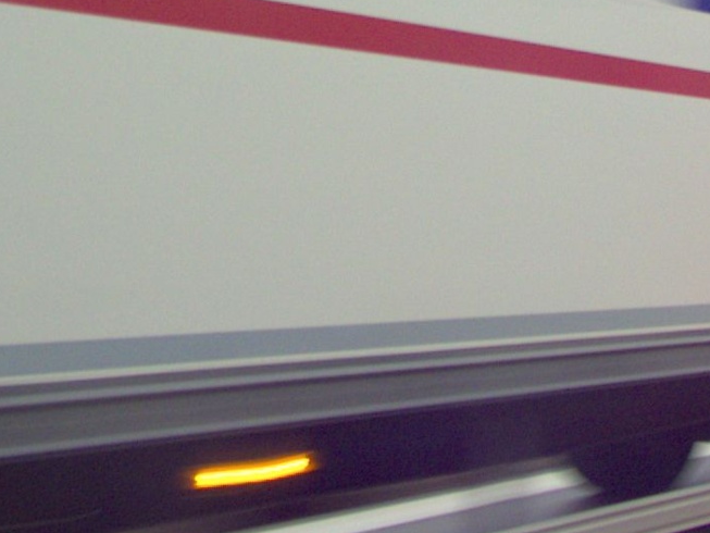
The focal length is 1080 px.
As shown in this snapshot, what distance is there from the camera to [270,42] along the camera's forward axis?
83.2 inches

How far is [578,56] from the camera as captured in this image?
8.37 ft

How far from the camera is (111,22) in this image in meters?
1.94

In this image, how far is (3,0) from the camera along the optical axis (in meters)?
1.86

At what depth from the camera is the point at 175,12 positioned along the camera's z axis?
2.02 meters

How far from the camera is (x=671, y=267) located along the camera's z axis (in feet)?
8.99

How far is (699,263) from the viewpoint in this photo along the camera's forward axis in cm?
278

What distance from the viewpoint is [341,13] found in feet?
7.26

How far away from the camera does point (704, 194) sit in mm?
2805
